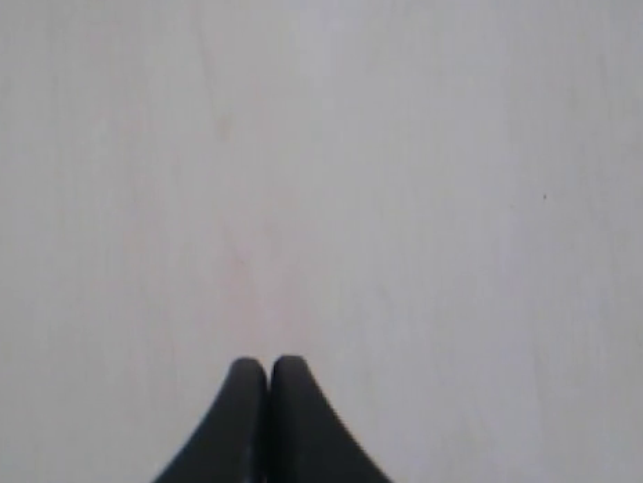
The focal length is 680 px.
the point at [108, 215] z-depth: 24.5 centimeters.
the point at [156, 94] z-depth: 25.3 centimeters.
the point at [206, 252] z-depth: 25.1 centimeters.
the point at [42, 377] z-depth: 23.3 centimeters.
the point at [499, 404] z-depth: 26.9 centimeters.
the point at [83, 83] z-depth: 24.8 centimeters.
